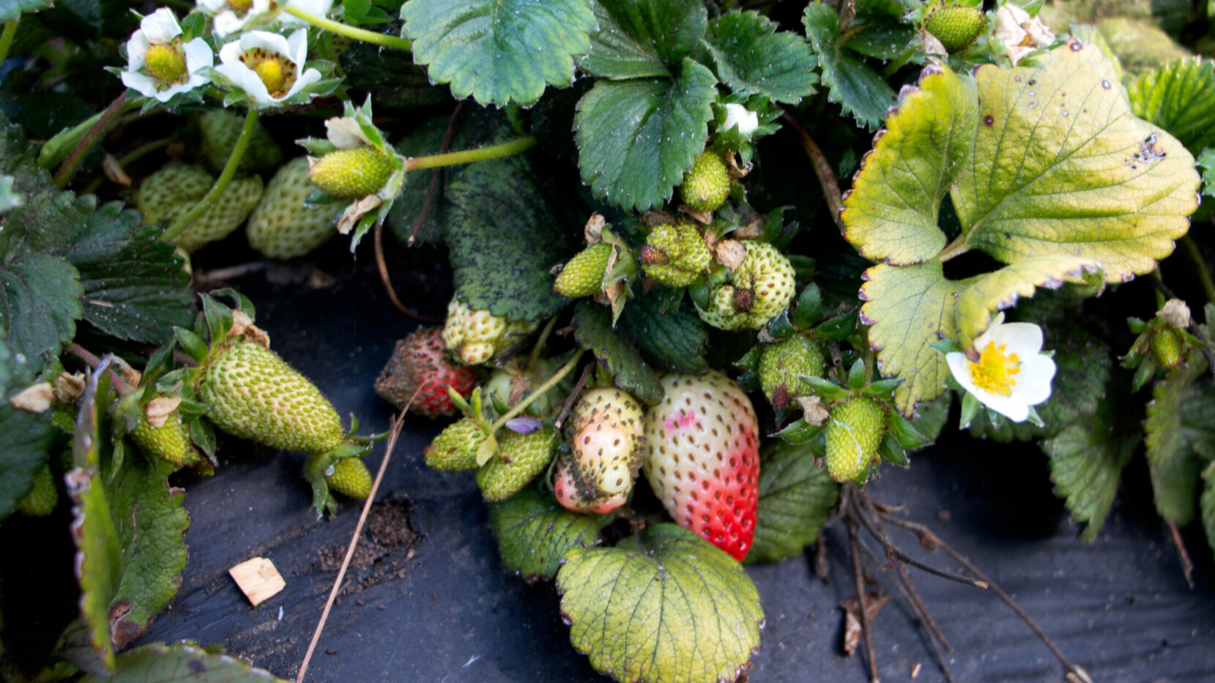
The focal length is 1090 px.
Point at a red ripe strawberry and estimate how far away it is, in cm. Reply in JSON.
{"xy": [704, 458], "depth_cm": 27.0}
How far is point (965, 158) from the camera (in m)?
0.25
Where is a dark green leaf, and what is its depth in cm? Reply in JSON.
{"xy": [643, 135], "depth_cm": 25.7}
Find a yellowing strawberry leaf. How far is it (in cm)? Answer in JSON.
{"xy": [1071, 170], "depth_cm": 24.9}
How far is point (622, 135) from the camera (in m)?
0.26
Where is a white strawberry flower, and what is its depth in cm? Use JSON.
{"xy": [1007, 368], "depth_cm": 24.8}
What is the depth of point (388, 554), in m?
0.28
